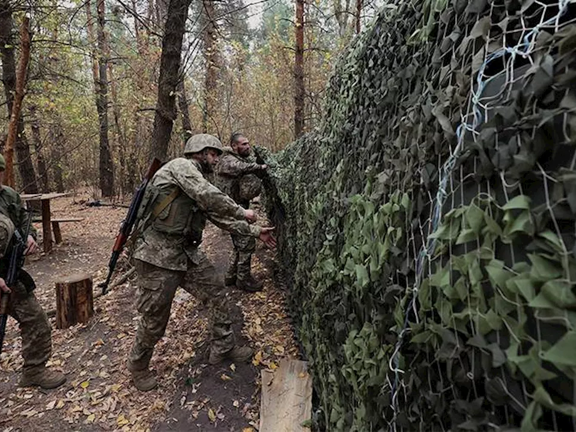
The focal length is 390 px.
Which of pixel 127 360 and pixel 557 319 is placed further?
pixel 127 360

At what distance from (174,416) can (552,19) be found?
3.61 m

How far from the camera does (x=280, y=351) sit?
13.6 ft

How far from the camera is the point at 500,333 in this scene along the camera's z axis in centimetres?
80

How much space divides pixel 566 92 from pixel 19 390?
16.3 ft

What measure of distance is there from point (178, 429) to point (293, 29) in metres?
11.5

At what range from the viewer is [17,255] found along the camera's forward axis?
3664 millimetres

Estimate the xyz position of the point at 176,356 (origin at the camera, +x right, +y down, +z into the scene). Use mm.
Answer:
(-1216, 1533, 4228)

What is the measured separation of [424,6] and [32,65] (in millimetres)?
12077

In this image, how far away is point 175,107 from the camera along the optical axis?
267 inches

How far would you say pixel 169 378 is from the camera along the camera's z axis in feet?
12.8

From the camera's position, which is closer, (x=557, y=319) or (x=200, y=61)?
(x=557, y=319)

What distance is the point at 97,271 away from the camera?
294 inches

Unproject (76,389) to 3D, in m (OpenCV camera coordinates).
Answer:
(-2.15, 1.75, 3.90)

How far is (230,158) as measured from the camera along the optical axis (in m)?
5.72

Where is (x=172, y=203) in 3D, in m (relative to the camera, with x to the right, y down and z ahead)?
(-1.09, -0.11, 3.66)

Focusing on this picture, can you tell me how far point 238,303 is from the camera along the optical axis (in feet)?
17.3

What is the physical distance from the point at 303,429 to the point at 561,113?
9.13 feet

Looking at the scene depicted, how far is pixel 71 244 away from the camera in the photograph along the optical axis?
30.2 ft

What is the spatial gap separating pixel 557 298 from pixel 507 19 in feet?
2.12

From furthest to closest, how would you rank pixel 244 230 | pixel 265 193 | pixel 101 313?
pixel 265 193, pixel 101 313, pixel 244 230

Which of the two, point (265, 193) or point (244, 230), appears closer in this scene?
point (244, 230)

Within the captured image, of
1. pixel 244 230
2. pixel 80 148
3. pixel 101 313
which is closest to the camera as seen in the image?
pixel 244 230
